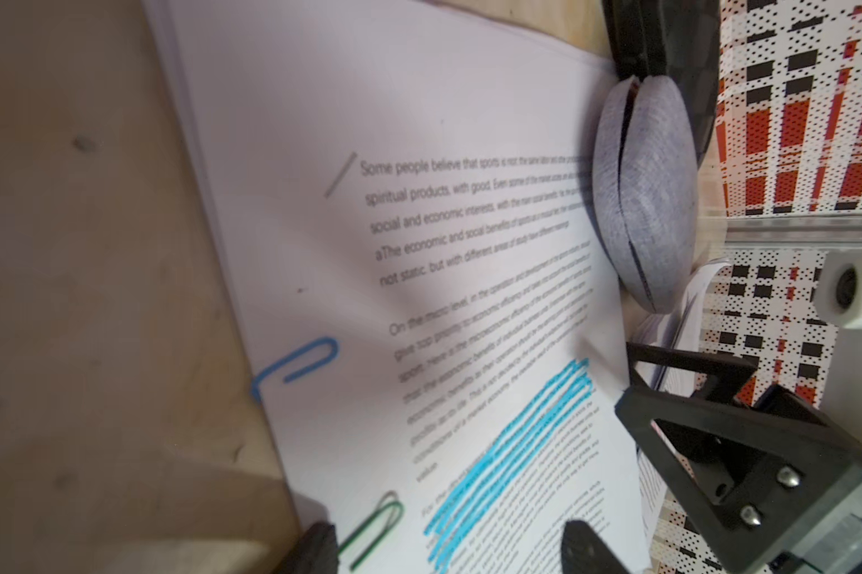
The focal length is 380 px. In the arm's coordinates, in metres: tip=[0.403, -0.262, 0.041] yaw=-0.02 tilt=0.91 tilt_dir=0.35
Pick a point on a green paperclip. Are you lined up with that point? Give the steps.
Green paperclip: pixel (384, 506)
Going straight down, the gripper lands at: (379, 499)
Error right in the picture ≈ 0.002 m
Error up in the picture ≈ -0.003 m
Picture right, in the arm's axes = (cos(yaw), sin(yaw)) = (cos(-0.02), sin(-0.02)) = (1.000, -0.020)
Picture up, in the arm's axes = (-sin(yaw), cos(yaw)) = (0.020, 1.000)
Move = error right × picture right + error up × picture up = 0.002 × (1.000, -0.020) + (-0.003) × (0.020, 1.000) = (0.002, -0.003) m
Target = tip + move = (0.403, -0.262) + (0.002, -0.003) = (0.405, -0.265) m
Distance to move = √(0.002² + (-0.003)²) = 0.004 m
Lined up (within 0.02 m)? 0.004 < 0.02, so yes
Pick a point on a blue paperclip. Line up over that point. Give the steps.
Blue paperclip: pixel (329, 341)
Going straight down, the gripper lands at: (379, 499)
Error right in the picture ≈ -0.014 m
Error up in the picture ≈ 0.048 m
Picture right, in the arm's axes = (cos(yaw), sin(yaw)) = (cos(-0.02), sin(-0.02)) = (1.000, -0.020)
Picture up, in the arm's axes = (-sin(yaw), cos(yaw)) = (0.020, 1.000)
Move = error right × picture right + error up × picture up = -0.014 × (1.000, -0.020) + 0.048 × (0.020, 1.000) = (-0.013, 0.048) m
Target = tip + move = (0.403, -0.262) + (-0.013, 0.048) = (0.390, -0.214) m
Distance to move = √((-0.013)² + 0.048²) = 0.050 m
Lined up before the move (within 0.02 m)? 0.050 ≥ 0.02, so no
